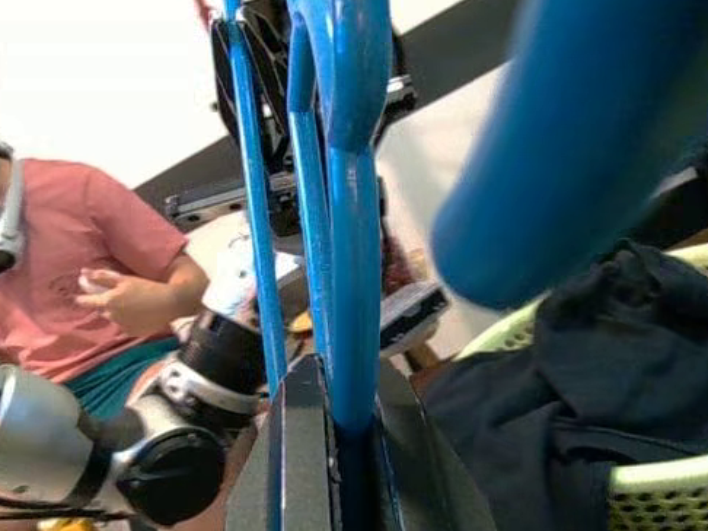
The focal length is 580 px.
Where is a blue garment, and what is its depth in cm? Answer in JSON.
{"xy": [101, 390], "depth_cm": 97.3}
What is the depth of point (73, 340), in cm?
97.8
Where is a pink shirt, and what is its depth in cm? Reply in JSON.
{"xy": [85, 219], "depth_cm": 97.2}
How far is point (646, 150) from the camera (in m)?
0.06
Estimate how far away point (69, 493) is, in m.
0.32
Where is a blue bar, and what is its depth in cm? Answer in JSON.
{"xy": [634, 37], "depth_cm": 4.7}
